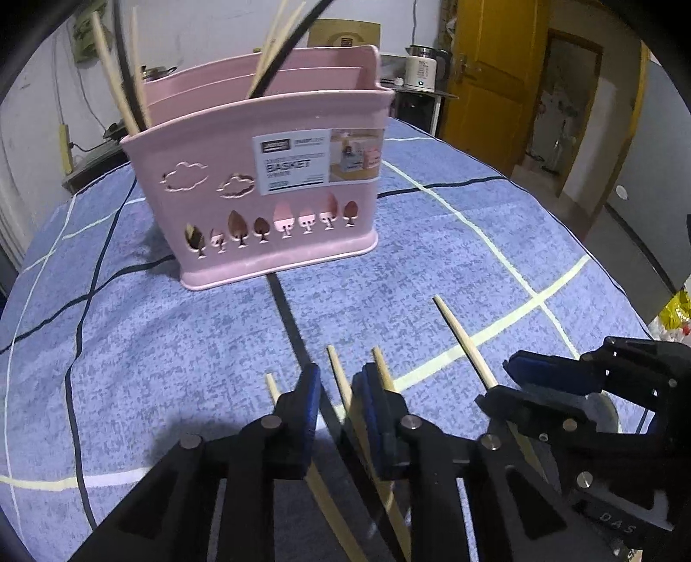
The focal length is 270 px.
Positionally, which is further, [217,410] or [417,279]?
[417,279]

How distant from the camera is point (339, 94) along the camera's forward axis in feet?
0.316

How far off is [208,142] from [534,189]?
2932 mm

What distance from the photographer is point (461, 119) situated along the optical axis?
1096 millimetres

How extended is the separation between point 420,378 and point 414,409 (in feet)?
0.056

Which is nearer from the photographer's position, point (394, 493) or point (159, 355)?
point (394, 493)

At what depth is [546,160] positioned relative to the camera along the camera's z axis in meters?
2.484

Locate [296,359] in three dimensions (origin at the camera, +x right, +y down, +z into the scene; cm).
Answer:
(-2.3, 2.9, 13.2)

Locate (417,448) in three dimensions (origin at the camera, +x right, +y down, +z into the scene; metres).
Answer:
(0.022, 0.042, 0.067)

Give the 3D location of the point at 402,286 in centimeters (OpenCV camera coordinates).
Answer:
(3.8, -1.0, 16.3)

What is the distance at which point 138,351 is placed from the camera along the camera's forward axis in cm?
12.5

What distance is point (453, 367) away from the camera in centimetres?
13.1

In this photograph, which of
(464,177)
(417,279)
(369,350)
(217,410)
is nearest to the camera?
(217,410)

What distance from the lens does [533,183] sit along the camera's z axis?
2086 millimetres

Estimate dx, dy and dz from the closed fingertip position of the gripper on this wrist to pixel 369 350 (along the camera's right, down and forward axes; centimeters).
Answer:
(1.4, -1.0, 0.6)

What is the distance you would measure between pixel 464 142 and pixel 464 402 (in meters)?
1.621

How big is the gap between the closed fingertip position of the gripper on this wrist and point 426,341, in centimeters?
4.9

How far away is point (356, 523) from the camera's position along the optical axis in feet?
0.278

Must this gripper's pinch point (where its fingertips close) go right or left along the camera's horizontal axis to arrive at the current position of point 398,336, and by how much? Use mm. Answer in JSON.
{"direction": "right", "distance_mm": 31}

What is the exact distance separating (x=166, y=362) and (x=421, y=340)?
0.145 m

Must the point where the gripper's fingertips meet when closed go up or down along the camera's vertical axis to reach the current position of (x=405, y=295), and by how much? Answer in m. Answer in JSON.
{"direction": "up", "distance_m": 0.039}

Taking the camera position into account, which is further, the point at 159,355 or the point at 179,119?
the point at 159,355

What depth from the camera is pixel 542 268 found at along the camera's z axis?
18.2 cm

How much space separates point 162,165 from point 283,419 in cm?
12.7

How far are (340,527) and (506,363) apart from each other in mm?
124

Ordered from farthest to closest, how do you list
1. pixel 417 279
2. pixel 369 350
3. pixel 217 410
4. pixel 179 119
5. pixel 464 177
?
pixel 464 177, pixel 417 279, pixel 369 350, pixel 217 410, pixel 179 119

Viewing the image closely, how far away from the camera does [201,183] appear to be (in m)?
0.112
